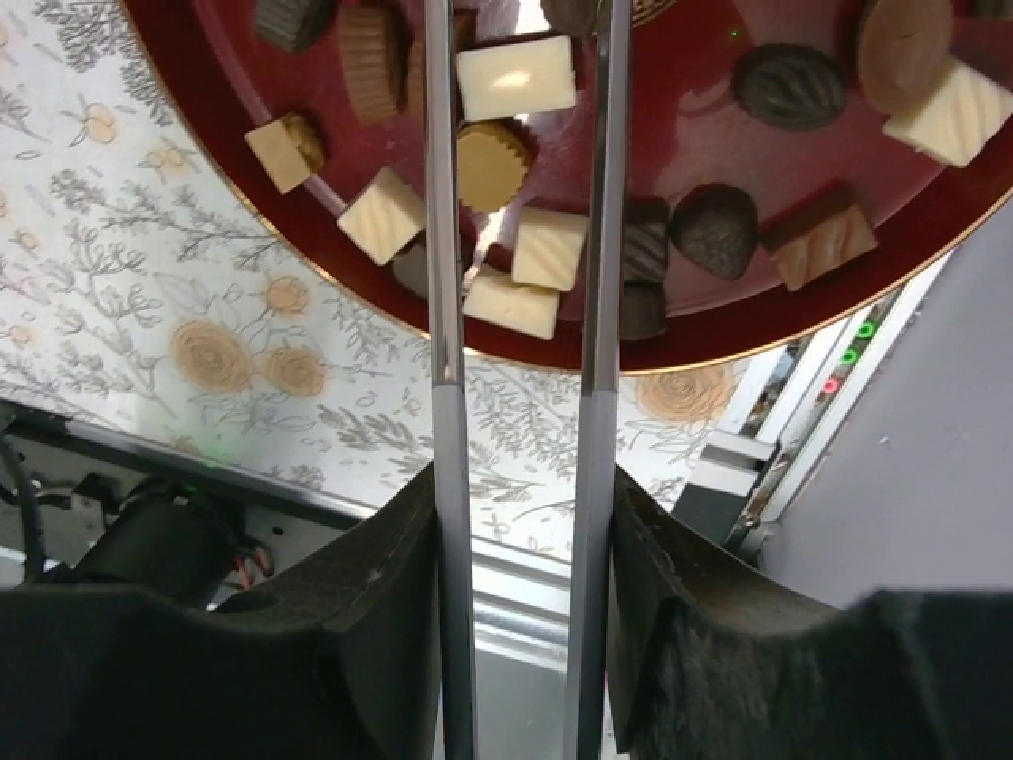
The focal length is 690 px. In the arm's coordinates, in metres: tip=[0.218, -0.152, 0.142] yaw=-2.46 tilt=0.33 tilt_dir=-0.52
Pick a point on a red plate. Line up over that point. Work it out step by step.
Red plate: at (239, 83)
Where the gripper would land: (567, 261)
Error right in the picture ≈ -0.118 m
Error up in the picture ≈ 0.057 m
Picture right, in the arm's axes = (cos(yaw), sin(yaw)) = (cos(-2.46), sin(-2.46)) = (-0.777, -0.630)
Picture up, in the arm's axes = (-sin(yaw), cos(yaw)) = (0.630, -0.777)
Move = error right × picture right + error up × picture up = -0.118 × (-0.777, -0.630) + 0.057 × (0.630, -0.777) = (0.128, 0.030) m
New position = tip + move = (0.218, -0.152) + (0.128, 0.030) = (0.346, -0.122) m
Distance to move = √(0.128² + 0.030²) = 0.131 m
Lined up before moving (within 0.02 m)? 0.131 ≥ 0.02, so no
